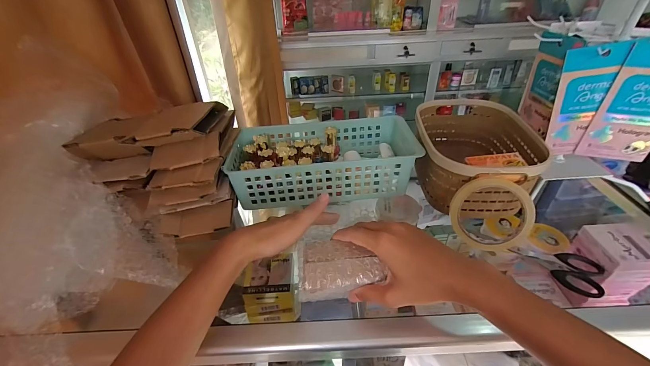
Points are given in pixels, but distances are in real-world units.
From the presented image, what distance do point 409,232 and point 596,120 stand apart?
1.010 feet

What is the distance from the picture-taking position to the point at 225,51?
1.064 metres

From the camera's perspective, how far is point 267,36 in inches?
49.79

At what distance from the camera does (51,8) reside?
46.9 cm

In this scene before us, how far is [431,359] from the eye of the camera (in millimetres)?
1171

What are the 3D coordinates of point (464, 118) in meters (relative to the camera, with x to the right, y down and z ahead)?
(0.258, -0.119, 0.538)

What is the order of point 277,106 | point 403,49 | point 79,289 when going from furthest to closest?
point 403,49 → point 277,106 → point 79,289

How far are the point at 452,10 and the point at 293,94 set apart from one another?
106.8 cm

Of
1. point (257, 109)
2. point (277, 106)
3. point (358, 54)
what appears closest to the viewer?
point (257, 109)

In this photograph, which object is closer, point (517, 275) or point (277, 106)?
point (517, 275)

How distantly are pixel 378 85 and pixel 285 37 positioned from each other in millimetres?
675

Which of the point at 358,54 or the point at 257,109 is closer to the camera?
the point at 257,109

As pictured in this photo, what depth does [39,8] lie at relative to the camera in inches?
17.96

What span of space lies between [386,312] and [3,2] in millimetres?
781

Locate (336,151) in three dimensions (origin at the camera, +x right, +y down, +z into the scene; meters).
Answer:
(0.021, -0.057, 0.527)

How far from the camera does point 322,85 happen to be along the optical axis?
1.809 metres

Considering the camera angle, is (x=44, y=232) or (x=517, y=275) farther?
(x=517, y=275)

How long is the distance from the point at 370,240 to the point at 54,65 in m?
0.611

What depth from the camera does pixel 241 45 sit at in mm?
1056

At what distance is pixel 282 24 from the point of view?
6.320 ft

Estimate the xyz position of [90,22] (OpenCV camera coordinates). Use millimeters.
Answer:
(-423, -290, 523)

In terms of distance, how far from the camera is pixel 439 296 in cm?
26.2
